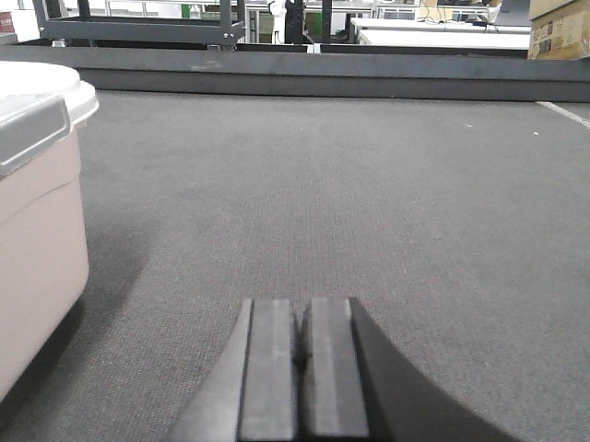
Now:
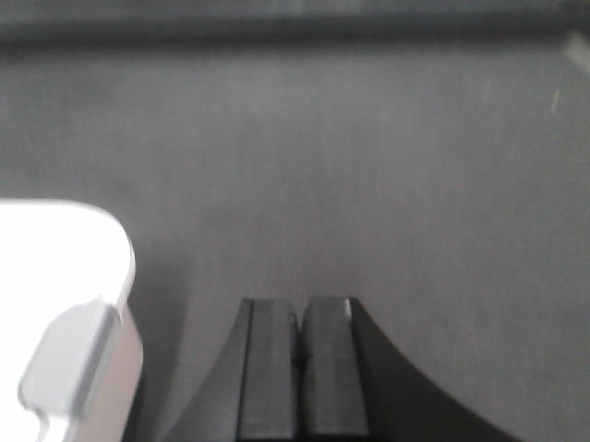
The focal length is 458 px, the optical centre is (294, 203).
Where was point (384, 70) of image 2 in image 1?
[372, 111]
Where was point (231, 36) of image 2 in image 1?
[227, 82]
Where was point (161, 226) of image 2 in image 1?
[132, 198]
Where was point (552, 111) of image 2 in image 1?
[537, 140]
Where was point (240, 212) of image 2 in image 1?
[219, 191]
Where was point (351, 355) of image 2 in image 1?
on the gripper
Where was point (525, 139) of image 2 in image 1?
[514, 155]
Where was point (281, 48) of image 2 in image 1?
[273, 94]
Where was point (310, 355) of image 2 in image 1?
on the gripper
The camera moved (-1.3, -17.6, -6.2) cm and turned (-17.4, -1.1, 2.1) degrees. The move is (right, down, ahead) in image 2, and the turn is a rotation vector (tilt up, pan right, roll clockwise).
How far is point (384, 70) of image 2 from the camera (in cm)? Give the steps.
Match in image 1: (372, 111)
Lens distortion: small
With the camera's turn undone = (372, 111) rotated by (17.4, 1.1, -2.1) degrees = (384, -53)
Parallax in y = -53 - 70 = -123 px
Pixels from centre = -53 - 203 = -256 px
Depth = (focal length * move down - pixels from centre * move ahead) / parallax = (458 * (-17.6) - (-256) * (-6.2)) / (-123) = (-8060.8 - 1587.2) / (-123) = -9648 / (-123) = 78.4 cm
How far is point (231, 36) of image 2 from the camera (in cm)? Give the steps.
Match in image 1: (227, 82)
Lens distortion: small
With the camera's turn undone = (227, 82) rotated by (17.4, 1.1, -2.1) degrees = (219, -82)
Parallax in y = -82 - 36 = -118 px
Pixels from centre = -82 - 203 = -285 px
Depth = (focal length * move down - pixels from centre * move ahead) / parallax = (458 * (-17.6) - (-285) * (-6.2)) / (-118) = (-8060.8 - 1767) / (-118) = -9827.8 / (-118) = 83.3 cm
